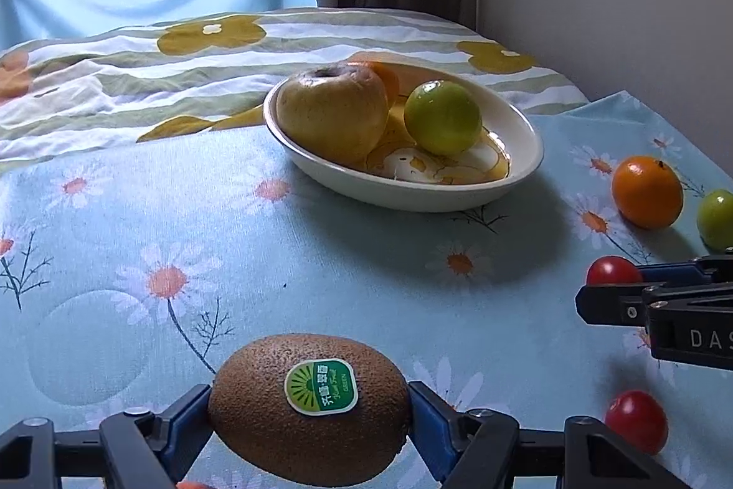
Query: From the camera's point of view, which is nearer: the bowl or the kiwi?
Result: The kiwi is closest.
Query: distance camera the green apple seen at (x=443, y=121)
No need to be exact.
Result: Close to 289 mm.
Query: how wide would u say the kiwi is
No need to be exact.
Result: Maybe 58 mm.
